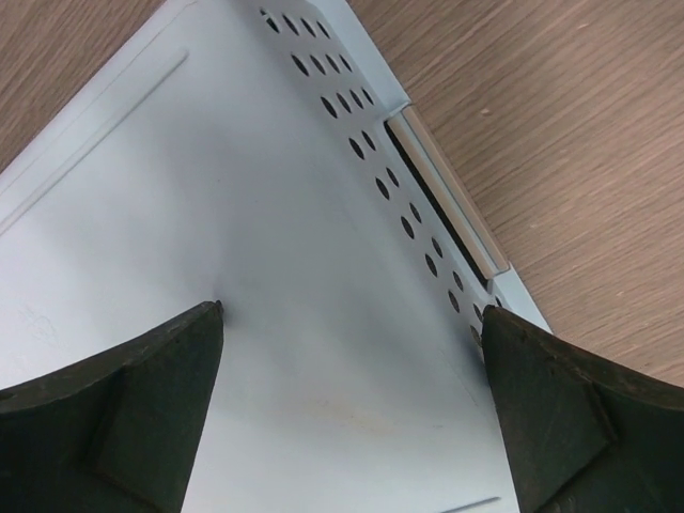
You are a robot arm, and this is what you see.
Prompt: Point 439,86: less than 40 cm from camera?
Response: Yes.

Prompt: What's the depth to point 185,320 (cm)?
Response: 12.7

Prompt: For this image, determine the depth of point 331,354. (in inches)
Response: 5.6

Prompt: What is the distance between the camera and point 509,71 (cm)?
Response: 17.7

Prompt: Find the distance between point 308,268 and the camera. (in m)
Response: 0.135

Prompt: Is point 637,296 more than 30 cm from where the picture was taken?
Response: No.

